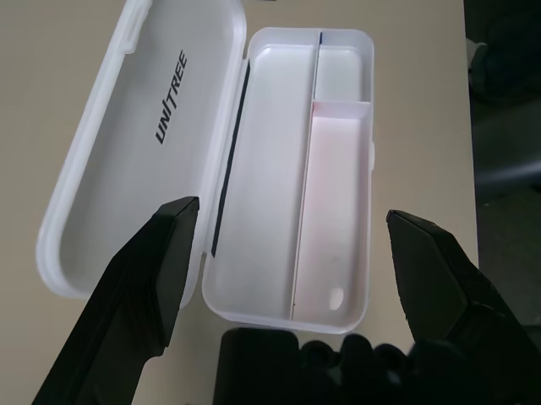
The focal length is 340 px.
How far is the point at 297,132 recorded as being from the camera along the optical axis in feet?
0.713

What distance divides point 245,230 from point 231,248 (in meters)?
0.013

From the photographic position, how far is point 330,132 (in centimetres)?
21.6

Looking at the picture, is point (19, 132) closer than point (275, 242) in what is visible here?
No

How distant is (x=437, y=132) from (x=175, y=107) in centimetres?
16.1

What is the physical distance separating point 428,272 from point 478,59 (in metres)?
1.222

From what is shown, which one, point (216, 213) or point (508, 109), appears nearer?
point (216, 213)

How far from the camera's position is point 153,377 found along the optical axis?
17.3 centimetres

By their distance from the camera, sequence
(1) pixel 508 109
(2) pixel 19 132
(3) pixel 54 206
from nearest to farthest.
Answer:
(3) pixel 54 206 → (2) pixel 19 132 → (1) pixel 508 109

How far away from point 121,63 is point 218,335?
0.137 metres

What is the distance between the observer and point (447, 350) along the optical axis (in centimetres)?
6.1

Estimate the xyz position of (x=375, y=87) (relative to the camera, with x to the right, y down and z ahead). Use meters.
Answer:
(0.073, -0.081, 0.230)

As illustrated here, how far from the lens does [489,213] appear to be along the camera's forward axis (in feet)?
3.016

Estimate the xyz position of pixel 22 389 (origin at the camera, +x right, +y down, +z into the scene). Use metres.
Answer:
(-0.131, 0.099, 0.177)

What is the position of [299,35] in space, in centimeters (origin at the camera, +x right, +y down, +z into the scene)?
(2.2, -12.1, 23.9)

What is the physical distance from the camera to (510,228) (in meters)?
0.900

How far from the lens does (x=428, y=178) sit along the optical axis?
20.2 cm

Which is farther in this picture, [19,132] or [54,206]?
[19,132]

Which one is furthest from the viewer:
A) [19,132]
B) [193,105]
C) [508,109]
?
[508,109]

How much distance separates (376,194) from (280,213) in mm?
59

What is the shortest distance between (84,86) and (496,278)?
0.983m

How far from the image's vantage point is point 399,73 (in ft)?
0.763

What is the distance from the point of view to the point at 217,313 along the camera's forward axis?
178mm
